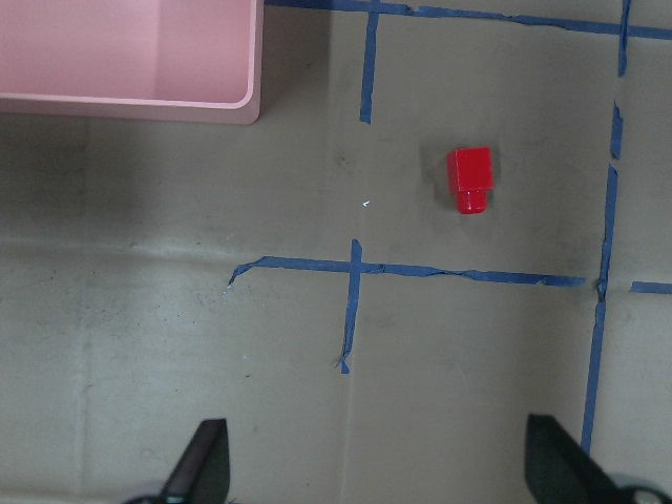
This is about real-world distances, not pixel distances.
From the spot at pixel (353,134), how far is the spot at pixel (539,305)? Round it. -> Approximately 9 inches
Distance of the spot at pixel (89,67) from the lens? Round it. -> Approximately 17 inches
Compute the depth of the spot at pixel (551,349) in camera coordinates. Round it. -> Approximately 18 inches
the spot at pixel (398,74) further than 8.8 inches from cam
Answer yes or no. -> Yes
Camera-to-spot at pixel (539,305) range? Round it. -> Approximately 18 inches
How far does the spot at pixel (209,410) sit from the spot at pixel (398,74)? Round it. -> Approximately 14 inches
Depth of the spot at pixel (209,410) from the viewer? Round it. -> Approximately 18 inches
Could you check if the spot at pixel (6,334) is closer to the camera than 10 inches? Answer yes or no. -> No
